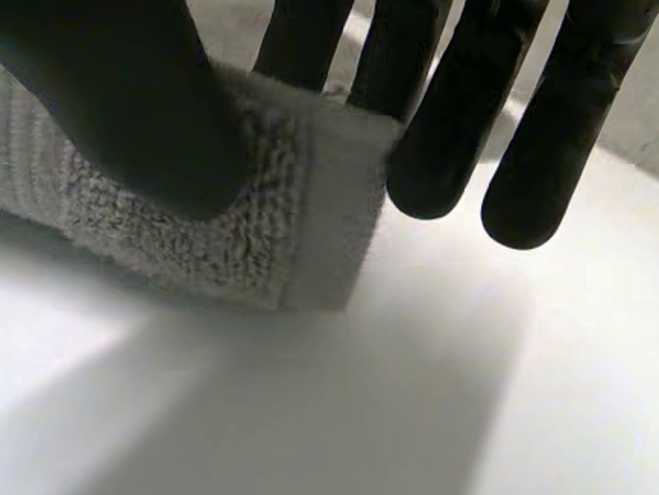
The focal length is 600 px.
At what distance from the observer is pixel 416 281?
307 millimetres

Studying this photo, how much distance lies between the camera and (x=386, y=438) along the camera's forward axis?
235 millimetres

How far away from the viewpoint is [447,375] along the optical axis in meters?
0.268

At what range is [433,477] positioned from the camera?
230mm

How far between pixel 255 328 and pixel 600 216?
0.283 metres

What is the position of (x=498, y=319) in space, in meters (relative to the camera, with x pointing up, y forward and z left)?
(-0.037, 0.306, -0.087)

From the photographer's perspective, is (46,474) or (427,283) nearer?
(46,474)

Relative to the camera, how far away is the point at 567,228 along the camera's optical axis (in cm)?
39.2

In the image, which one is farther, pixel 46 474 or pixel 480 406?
pixel 480 406

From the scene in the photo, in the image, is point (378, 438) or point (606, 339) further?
point (606, 339)

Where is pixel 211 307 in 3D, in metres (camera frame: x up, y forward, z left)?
(-0.025, 0.255, 0.050)

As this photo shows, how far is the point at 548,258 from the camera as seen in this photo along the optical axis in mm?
360

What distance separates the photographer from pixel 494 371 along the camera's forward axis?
28.0cm

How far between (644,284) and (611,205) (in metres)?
0.083

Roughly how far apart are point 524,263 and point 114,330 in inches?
9.06

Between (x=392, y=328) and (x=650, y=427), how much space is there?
13.4 cm

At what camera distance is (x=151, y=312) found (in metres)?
0.244

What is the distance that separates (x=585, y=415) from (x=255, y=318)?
159 mm

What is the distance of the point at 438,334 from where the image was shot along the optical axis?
0.285m

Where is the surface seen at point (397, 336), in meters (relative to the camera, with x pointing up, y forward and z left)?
(-0.041, 0.276, -0.031)

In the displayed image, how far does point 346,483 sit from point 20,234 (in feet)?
0.545
